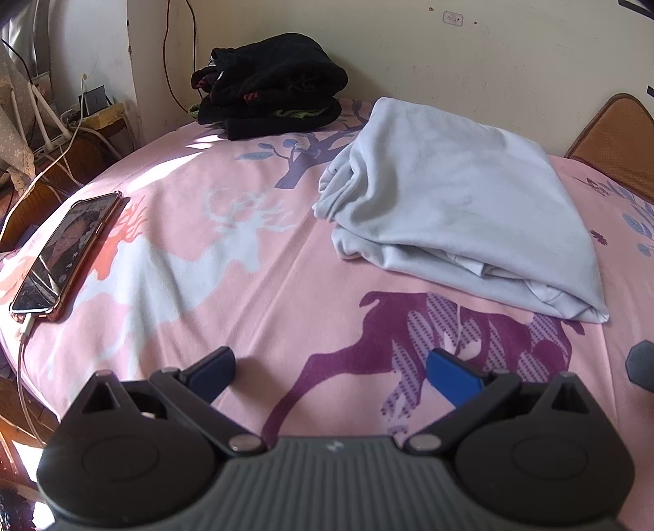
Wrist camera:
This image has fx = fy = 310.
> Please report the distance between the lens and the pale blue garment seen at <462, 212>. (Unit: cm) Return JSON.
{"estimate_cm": 19.9}
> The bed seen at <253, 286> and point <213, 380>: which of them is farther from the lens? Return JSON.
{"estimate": "bed seen at <253, 286>"}
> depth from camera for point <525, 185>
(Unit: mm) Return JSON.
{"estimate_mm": 213}
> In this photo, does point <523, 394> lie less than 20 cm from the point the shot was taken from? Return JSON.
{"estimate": true}
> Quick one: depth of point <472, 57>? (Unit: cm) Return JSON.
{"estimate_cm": 37.5}
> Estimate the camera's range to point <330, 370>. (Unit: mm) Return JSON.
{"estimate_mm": 146}
